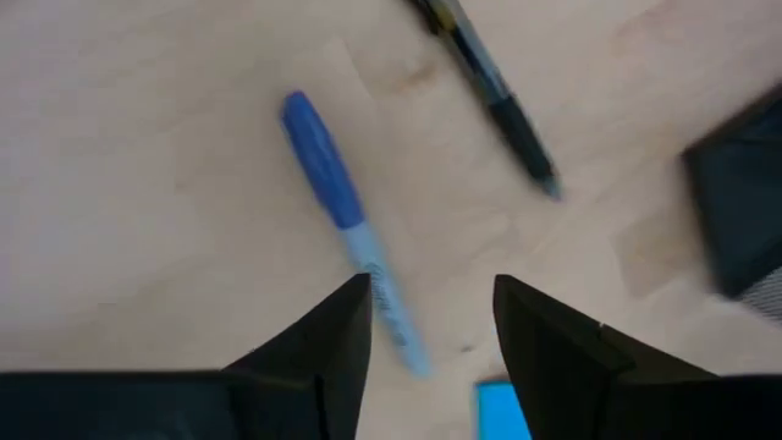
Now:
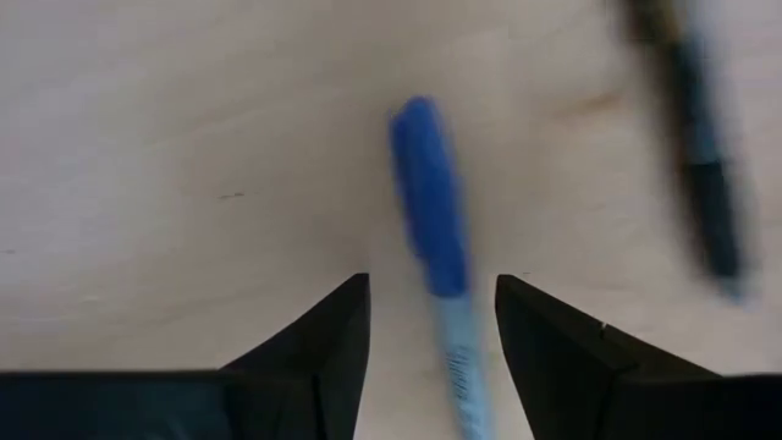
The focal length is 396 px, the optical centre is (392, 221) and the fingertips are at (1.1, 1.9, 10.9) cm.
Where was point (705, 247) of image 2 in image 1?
[521, 161]
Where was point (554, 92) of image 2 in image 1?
[386, 73]
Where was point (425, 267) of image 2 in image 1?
[328, 212]
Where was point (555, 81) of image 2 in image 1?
[385, 66]
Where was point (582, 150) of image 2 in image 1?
[416, 109]
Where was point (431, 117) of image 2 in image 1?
[305, 106]
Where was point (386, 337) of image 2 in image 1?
[305, 260]
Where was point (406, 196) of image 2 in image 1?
[302, 163]
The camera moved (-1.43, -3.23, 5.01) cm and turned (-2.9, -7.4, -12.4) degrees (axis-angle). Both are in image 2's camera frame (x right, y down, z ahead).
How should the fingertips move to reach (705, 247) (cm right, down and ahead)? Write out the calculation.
Match in image 1: (521, 161)
Lens distortion: small
With the camera's turn undone = (521, 161) rotated by (2.9, 7.4, 12.4) degrees = (594, 173)
Shift in x = 594 - 705 = -111 px
Pixels from centre = 594 - 392 = 202 px
Depth = (focal length * move right - pixels from centre * move ahead) / shift = (396 * (-1.43) - 202 * 5.01) / (-111) = (-566.28 - 1012.02) / (-111) = -1578.3 / (-111) = 14.2 cm
Right of the camera ~ 11.4 cm
Down from the camera ~ 0.9 cm
From the fingertips = (right, down, depth) - fingertips = (11.4, 0.9, 14.2) - (1.1, 1.9, 10.9) = (10.3, -1.0, 3.3) cm
Is that point where the fingertips would close? no
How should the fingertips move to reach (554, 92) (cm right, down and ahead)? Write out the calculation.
Match in image 1: (386, 73)
Lens distortion: small
With the camera's turn undone = (386, 73) rotated by (2.9, 7.4, 12.4) degrees = (473, 56)
Shift in x = 473 - 554 = -81 px
Pixels from centre = 473 - 392 = 81 px
Depth = (focal length * move right - pixels from centre * move ahead) / shift = (396 * (-1.43) - 81 * 5.01) / (-81) = (-566.28 - 405.81) / (-81) = -972.09 / (-81) = 12.0 cm
Right of the camera = (x - centre x) * depth / focal length = (554 - 392) * 12.0 / 396 = 4.9 cm
Down from the camera = (y - centre y) * depth / focal length = (92 - 221) * 12.0 / 396 = -3.9 cm
From the fingertips = (right, down, depth) - fingertips = (4.9, -3.9, 12.0) - (1.1, 1.9, 10.9) = (3.8, -5.8, 1.1) cm
Is that point where the fingertips would close? no
